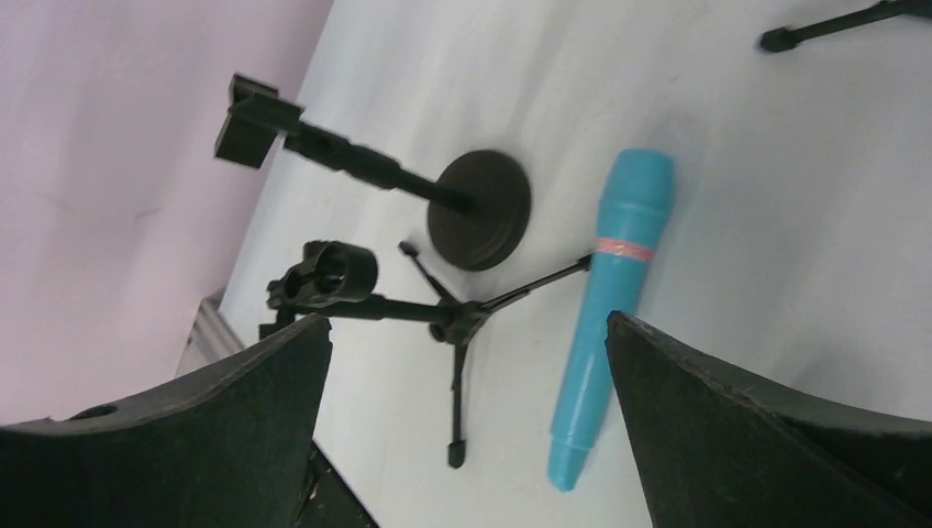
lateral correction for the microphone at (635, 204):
right
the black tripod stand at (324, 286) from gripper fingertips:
11 cm
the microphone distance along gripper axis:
14 cm
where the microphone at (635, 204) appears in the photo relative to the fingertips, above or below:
above
